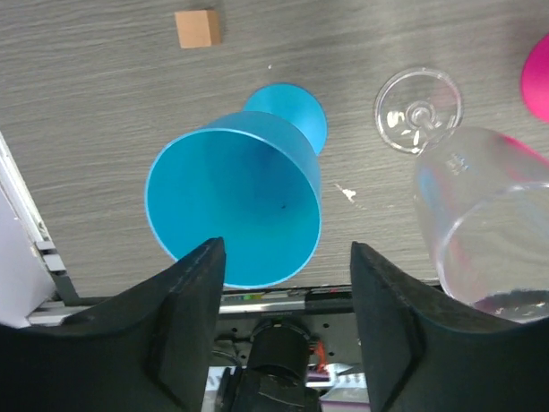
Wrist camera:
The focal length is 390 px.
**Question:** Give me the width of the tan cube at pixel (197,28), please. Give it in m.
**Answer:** It measures about 0.033m.

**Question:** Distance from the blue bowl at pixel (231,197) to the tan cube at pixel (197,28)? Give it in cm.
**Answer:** I get 13.2cm.

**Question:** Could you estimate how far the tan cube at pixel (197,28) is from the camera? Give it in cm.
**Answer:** The camera is 28.0cm from the tan cube at pixel (197,28).

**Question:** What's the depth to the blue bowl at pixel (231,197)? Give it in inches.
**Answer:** Roughly 9.6in.

